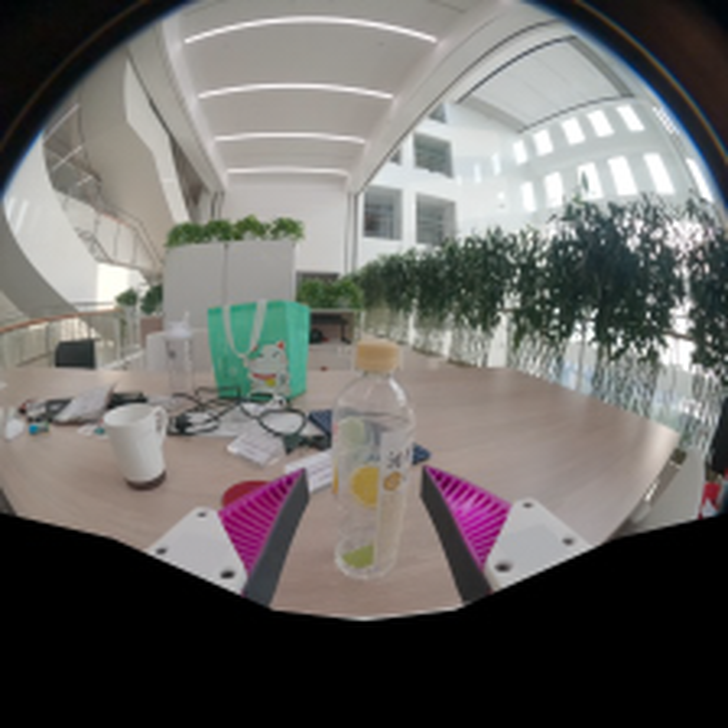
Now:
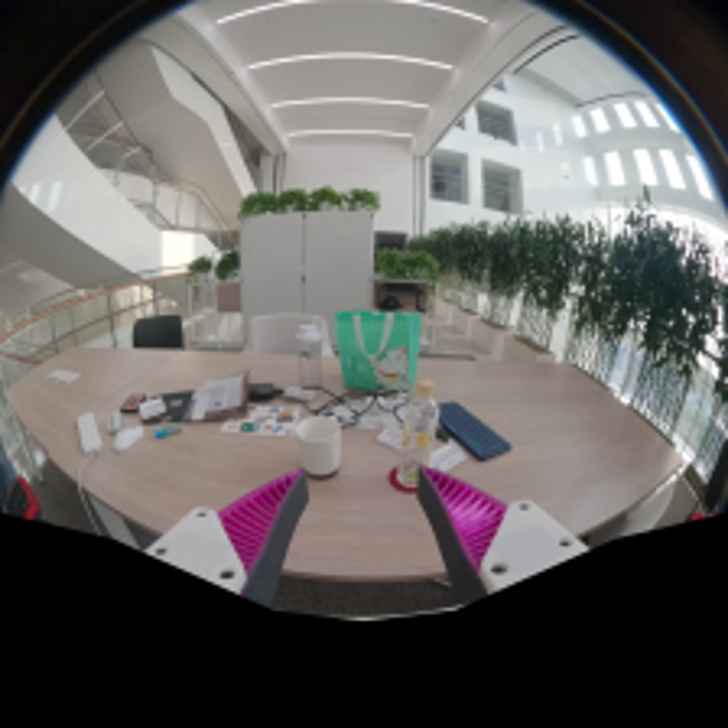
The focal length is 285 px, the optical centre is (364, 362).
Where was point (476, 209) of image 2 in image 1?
[408, 244]
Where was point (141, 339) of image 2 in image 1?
[61, 362]
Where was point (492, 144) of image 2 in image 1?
[427, 178]
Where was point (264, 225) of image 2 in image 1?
[188, 255]
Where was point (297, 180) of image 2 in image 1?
[231, 218]
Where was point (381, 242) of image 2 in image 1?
[312, 281]
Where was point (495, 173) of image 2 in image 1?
[429, 208]
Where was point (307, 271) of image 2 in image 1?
[227, 303]
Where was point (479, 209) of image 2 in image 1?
[410, 242]
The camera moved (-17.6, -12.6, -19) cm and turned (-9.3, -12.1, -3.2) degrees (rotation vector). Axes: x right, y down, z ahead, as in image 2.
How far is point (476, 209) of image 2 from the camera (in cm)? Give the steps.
In image 1: (408, 244)
Lens distortion: too large to triangulate
Depth ≈ 569.6 cm
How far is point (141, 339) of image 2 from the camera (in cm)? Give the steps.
In image 1: (61, 362)
Lens distortion: too large to triangulate
Depth ≈ 150.5 cm
